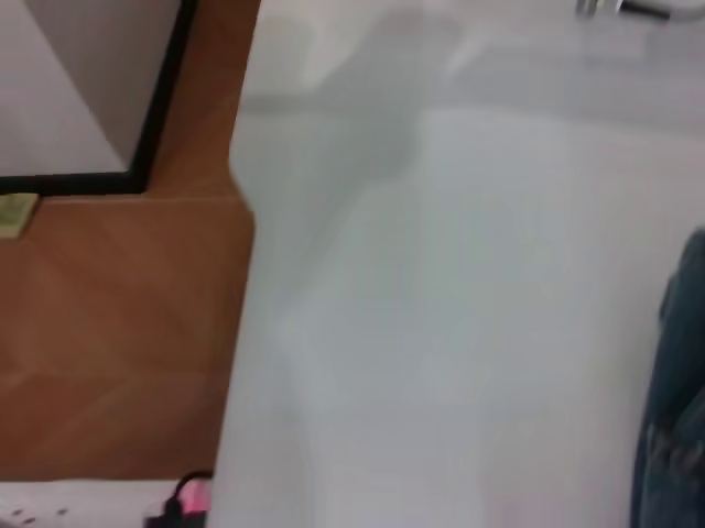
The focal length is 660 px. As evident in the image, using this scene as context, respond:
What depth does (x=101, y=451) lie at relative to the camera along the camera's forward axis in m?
1.10

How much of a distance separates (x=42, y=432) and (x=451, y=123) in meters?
1.01

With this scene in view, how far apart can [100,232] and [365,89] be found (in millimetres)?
1066

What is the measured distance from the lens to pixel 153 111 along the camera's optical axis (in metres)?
1.45

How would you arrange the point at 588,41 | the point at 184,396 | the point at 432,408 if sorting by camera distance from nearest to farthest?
the point at 432,408
the point at 588,41
the point at 184,396

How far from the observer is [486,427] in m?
0.29

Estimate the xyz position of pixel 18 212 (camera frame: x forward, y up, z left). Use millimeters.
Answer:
(1391, 110, 706)

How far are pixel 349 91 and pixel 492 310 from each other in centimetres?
17.4

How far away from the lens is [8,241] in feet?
4.45

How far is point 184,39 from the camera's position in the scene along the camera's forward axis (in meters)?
1.61

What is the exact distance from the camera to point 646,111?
38.0cm

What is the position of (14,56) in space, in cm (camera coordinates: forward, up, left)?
(110.8, 34.5, 56.8)

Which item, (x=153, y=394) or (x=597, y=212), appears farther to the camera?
(x=153, y=394)

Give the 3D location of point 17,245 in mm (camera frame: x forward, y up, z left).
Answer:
(1348, 40, 686)

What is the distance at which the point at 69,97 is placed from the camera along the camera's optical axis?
119.3 centimetres

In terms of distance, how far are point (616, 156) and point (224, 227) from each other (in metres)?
1.04

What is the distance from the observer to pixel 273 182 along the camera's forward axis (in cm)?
38.3

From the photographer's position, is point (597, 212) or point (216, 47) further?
point (216, 47)

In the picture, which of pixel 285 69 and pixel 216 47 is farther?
pixel 216 47

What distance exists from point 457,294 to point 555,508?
10.7 cm

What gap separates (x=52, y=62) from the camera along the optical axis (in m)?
1.12

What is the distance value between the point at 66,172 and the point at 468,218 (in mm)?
1213

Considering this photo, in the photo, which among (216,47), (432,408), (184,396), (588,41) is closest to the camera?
(432,408)
